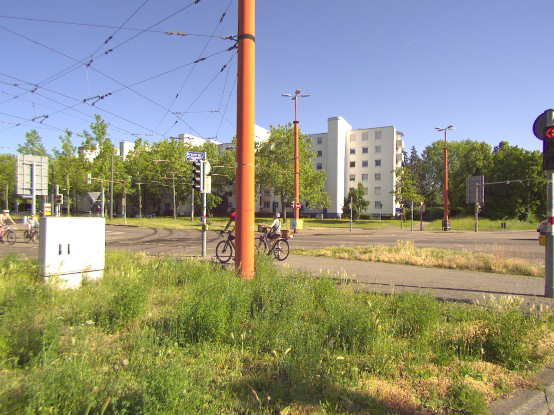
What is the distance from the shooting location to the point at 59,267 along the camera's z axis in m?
6.51

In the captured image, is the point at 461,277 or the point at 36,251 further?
the point at 461,277

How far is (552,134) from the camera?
656 centimetres

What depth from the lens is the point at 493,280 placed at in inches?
311

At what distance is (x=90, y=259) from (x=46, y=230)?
103cm

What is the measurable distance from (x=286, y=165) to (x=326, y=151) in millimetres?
20539

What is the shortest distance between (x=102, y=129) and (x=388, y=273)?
45.7 meters

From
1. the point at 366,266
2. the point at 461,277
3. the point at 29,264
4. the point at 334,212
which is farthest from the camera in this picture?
the point at 334,212

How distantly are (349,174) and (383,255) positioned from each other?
64078 millimetres

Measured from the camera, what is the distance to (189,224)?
3963 cm

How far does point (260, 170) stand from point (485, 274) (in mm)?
45890

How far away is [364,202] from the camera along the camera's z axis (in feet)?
198

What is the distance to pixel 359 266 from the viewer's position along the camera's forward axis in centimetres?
985

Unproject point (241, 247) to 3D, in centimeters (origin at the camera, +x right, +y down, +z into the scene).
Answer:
(-79, 85, 754)

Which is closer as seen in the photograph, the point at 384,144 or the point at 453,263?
the point at 453,263

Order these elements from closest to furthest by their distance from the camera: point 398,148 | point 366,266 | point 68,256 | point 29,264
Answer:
point 29,264 → point 68,256 → point 366,266 → point 398,148

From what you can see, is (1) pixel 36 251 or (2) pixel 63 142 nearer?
(1) pixel 36 251

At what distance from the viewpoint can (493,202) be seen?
196ft

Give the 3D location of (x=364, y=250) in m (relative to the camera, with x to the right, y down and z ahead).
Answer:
(3.19, 1.50, 12.54)

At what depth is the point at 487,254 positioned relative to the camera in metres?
10.4

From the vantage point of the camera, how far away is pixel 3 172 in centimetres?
6176

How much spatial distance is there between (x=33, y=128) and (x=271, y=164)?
129 ft

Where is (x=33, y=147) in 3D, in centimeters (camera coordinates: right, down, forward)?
(-3841, -918, 5243)
